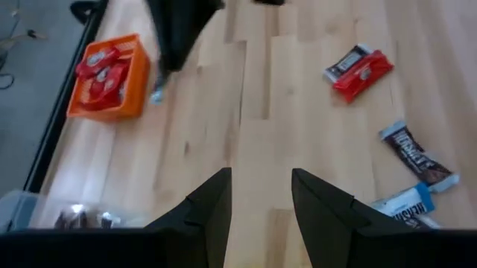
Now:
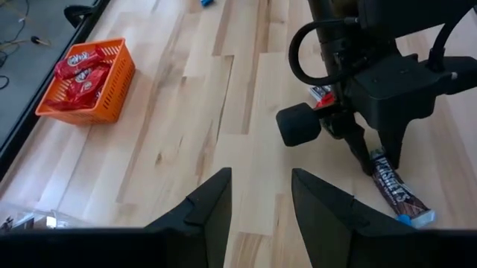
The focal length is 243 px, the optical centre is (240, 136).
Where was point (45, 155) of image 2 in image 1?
[79, 152]
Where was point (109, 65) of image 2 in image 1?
[126, 61]
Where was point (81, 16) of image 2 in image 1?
[87, 12]
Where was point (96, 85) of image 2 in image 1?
[118, 83]
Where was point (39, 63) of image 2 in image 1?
[39, 58]
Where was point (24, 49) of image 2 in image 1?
[22, 44]
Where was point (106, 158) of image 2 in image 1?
[137, 151]
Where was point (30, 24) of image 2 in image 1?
[24, 18]
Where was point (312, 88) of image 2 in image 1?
[327, 68]
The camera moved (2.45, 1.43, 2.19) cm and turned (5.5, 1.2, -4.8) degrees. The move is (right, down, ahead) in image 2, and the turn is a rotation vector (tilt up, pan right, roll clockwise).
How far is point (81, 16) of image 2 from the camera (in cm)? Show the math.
In image 1: (87, 12)
Lens distortion: small
With the camera's turn undone = (87, 12) rotated by (-5.5, -1.2, 4.8) degrees = (97, 27)
Shift in x = 97 − 81 = 16 px
Pixels from centre = 97 − 240 = -143 px
Depth = (focal length × move right − pixels from centre × move ahead) ÷ shift = (243 × 2.45 − (-143) × 2.19) ÷ 16 = (595.35 − (-313.17)) ÷ 16 = 908.52 ÷ 16 = 56.8 cm
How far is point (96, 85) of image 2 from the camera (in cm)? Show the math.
In image 1: (118, 83)
Lens distortion: small
With the camera's turn undone = (118, 83) rotated by (-5.5, -1.2, 4.8) degrees = (118, 96)
Shift in x = 118 − 96 = 22 px
Pixels from centre = 118 − 240 = -122 px
Depth = (focal length × move right − pixels from centre × move ahead) ÷ shift = (243 × 2.45 − (-122) × 2.19) ÷ 22 = (595.35 − (-267.18)) ÷ 22 = 862.53 ÷ 22 = 39.2 cm
